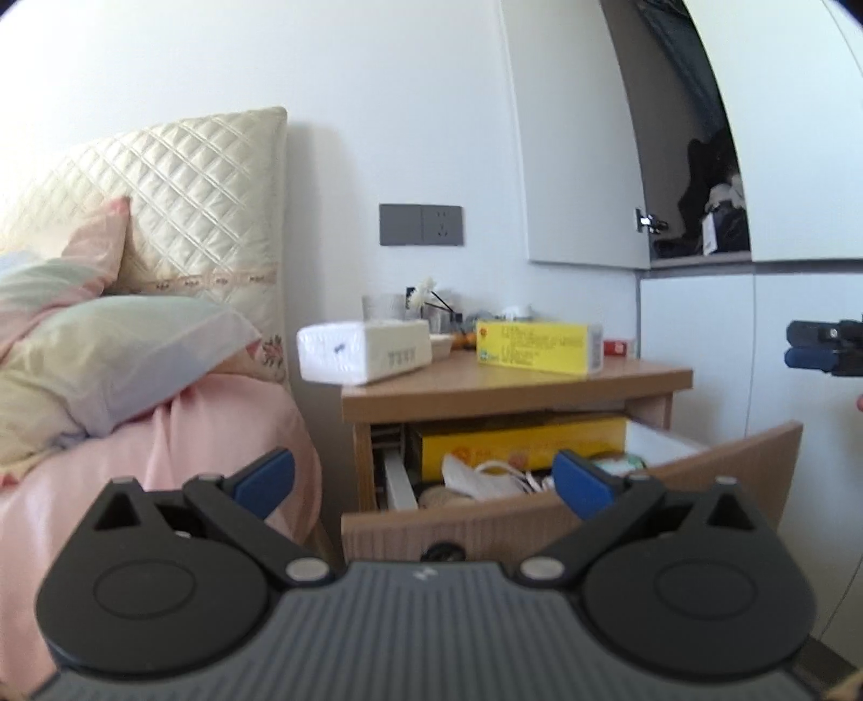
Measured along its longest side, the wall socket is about 0.18m.
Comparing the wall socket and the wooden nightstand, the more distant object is the wall socket.
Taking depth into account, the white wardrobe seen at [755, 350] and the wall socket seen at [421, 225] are 0.72m apart.
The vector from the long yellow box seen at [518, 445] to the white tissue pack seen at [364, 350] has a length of 0.20m.
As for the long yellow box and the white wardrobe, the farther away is the white wardrobe.
